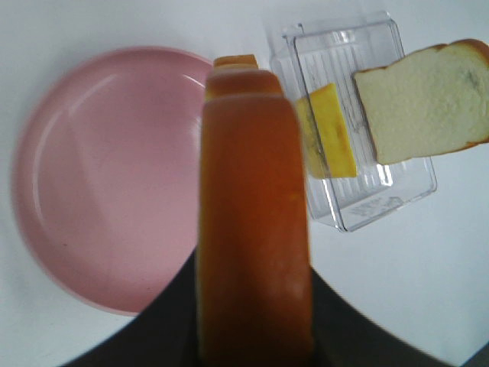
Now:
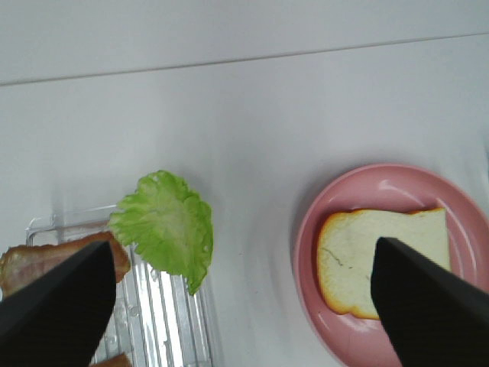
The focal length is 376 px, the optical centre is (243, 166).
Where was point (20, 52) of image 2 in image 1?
out of view
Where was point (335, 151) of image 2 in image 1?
[78, 31]
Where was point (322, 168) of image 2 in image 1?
[61, 55]
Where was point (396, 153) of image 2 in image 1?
[164, 35]
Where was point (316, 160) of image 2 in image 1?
[51, 44]
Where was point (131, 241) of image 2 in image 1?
out of view
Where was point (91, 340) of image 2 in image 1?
on the gripper
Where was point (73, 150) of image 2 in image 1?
out of view
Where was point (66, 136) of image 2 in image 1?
out of view
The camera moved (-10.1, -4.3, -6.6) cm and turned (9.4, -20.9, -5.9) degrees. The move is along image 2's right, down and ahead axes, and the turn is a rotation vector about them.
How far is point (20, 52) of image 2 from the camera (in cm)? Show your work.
Match in image 1: out of view, so can't triangulate
Depth by eye ≈ 38.8 cm
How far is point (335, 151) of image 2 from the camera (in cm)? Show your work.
Match in image 1: (78, 31)
Lens distortion: small
Without the rotation = (78, 31) rotated by (-9.4, 20.9, 5.9) degrees = (238, 98)
Parallax in x = 238 - 335 = -97 px
Pixels from centre = 238 - 243 = -5 px
Depth = (focal length × move right - pixels from centre × move ahead) / parallax = (376 × (-10.1) - (-5) × (-6.6)) / (-97) = (-3797.6 - 33) / (-97) = -3830.6 / (-97) = 39.5 cm
